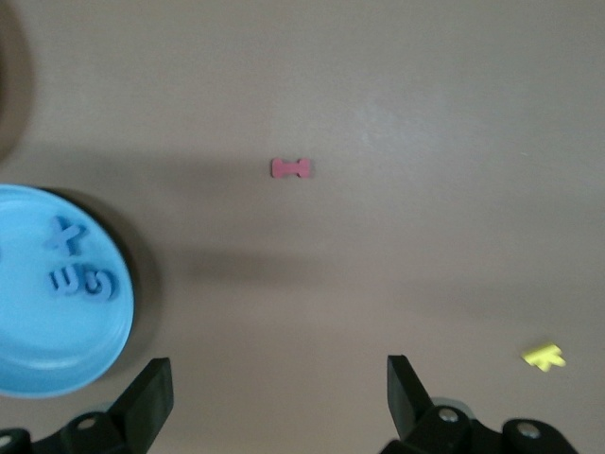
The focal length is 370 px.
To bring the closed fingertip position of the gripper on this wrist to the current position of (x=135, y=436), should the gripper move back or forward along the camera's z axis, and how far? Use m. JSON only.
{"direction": "back", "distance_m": 0.048}

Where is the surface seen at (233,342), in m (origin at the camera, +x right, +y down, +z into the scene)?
(-0.069, 0.112, 0.359)

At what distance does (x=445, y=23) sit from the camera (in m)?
0.302

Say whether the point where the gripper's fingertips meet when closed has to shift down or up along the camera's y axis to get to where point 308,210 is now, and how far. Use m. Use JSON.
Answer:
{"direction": "up", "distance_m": 0.076}

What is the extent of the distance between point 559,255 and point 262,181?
0.950ft

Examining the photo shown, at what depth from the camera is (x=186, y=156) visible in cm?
32.2

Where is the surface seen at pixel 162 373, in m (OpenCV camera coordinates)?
(-0.054, 0.055, 0.138)

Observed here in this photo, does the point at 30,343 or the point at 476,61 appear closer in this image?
the point at 476,61

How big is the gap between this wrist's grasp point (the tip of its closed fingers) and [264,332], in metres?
0.200

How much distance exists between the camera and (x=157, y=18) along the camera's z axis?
0.978 feet

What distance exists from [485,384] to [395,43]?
34.1cm

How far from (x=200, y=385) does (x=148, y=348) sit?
0.064 meters

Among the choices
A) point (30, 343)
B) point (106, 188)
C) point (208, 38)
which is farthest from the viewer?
point (30, 343)

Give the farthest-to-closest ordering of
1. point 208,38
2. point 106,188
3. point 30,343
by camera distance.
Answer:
point 30,343, point 106,188, point 208,38

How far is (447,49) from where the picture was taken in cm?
30.7

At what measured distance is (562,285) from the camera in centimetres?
35.2

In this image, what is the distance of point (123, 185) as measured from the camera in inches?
12.81

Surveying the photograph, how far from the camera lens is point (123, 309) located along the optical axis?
33.8 cm

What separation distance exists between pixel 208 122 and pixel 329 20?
0.132 metres

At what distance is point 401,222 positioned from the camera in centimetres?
33.7

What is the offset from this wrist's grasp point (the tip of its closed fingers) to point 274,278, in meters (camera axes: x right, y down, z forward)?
(-0.017, -0.013, 0.182)

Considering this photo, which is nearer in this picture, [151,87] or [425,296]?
[151,87]

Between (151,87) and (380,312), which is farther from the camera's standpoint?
(380,312)

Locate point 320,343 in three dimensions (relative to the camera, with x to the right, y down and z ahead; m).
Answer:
(0.016, 0.114, 0.361)

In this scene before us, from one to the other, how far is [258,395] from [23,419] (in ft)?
0.795

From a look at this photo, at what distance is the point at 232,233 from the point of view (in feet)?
1.104

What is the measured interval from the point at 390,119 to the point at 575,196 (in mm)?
187
